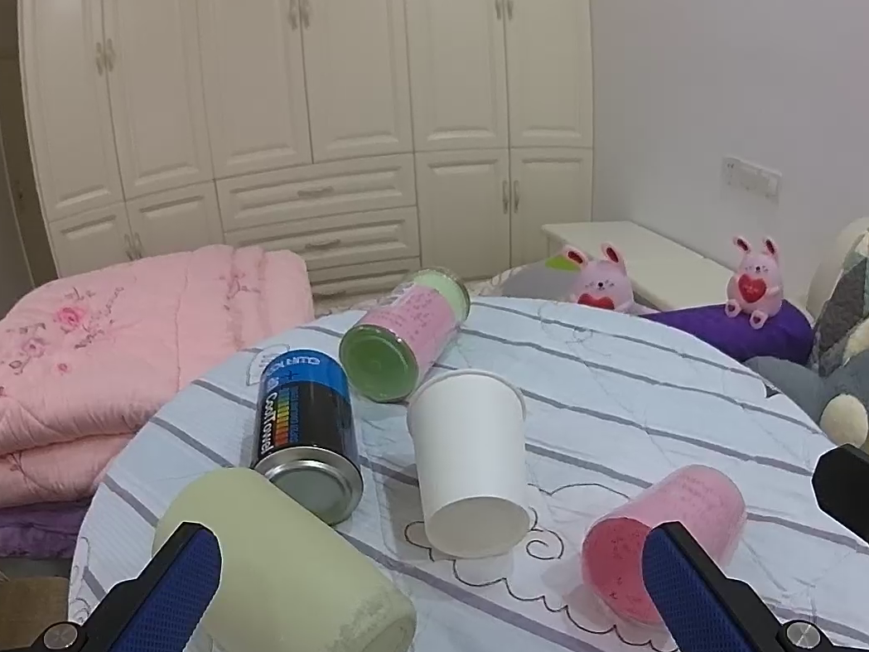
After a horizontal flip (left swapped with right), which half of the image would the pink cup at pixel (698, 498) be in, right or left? left
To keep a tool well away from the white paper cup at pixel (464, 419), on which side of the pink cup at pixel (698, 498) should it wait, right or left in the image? right
